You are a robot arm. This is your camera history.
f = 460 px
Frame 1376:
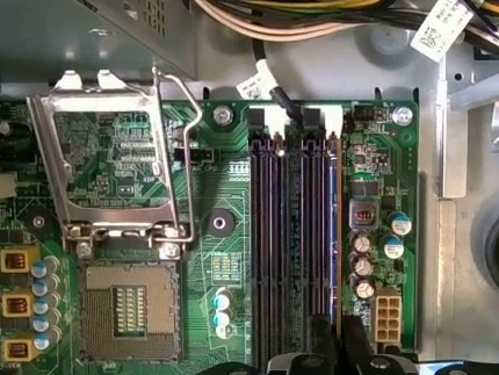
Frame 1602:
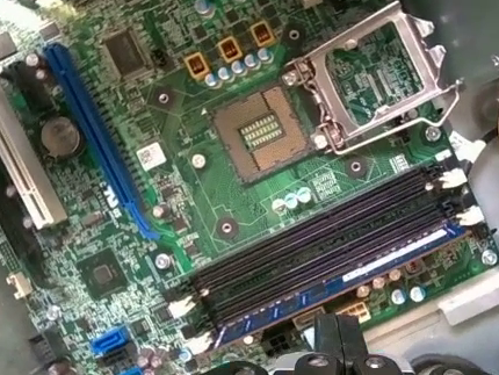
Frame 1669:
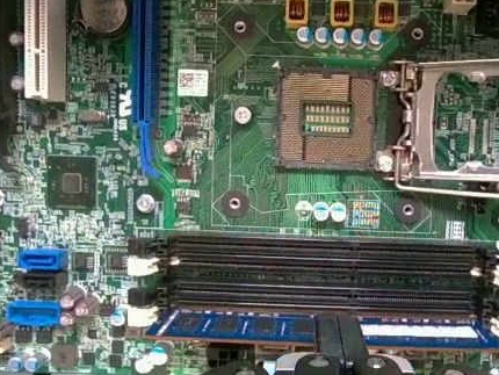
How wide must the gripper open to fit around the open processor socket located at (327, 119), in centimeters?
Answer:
4.0 centimetres
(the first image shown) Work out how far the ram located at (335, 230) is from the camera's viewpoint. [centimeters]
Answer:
17.4 centimetres
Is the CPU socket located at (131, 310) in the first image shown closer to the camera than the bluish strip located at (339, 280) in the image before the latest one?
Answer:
yes
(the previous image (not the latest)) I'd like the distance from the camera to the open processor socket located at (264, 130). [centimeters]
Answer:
23.7 centimetres
